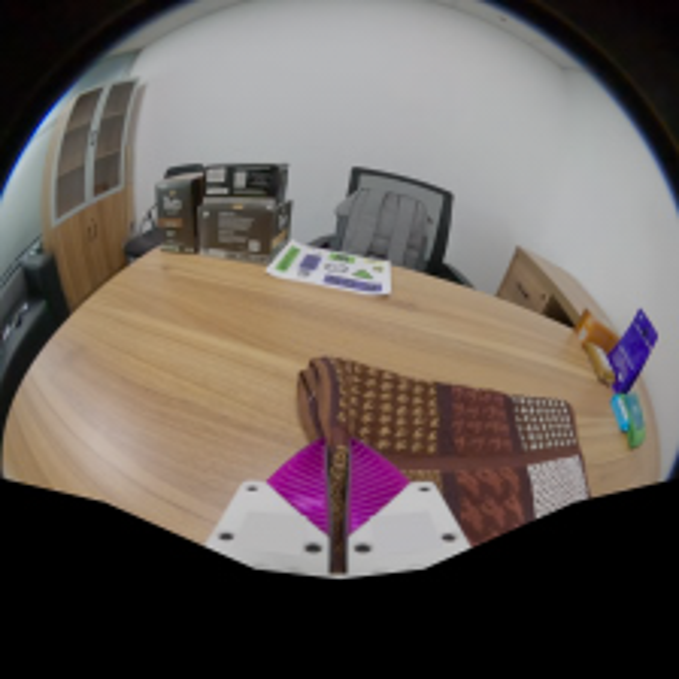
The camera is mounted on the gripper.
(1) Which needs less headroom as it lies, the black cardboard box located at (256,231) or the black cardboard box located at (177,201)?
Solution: It's the black cardboard box located at (256,231).
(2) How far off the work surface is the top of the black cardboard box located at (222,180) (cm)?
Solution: Its top is 16 cm up.
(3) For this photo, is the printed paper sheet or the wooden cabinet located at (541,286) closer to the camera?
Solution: The closer one is the printed paper sheet.
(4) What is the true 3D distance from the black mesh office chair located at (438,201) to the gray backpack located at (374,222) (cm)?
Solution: Looks like 32 cm.
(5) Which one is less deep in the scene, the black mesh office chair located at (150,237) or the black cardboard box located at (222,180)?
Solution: The black cardboard box, I think.
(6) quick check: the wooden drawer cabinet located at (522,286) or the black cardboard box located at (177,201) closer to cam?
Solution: the black cardboard box
